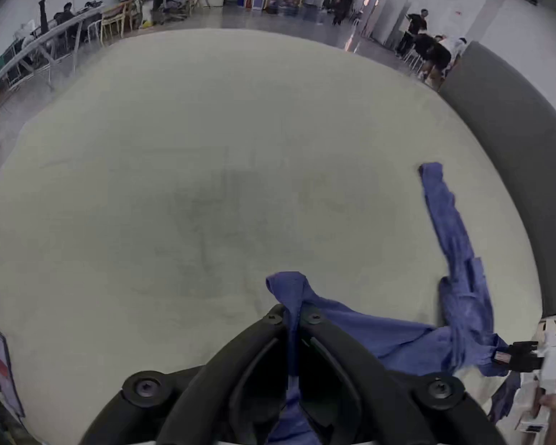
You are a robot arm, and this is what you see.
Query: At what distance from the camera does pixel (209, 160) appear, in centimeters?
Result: about 30 cm
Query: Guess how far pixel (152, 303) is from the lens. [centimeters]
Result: about 20 cm
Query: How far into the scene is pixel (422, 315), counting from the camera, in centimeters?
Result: about 25 cm
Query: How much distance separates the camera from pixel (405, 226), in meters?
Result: about 0.31 m
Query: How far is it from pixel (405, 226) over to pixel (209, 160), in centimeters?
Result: about 35 cm
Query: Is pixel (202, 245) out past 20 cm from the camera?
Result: yes
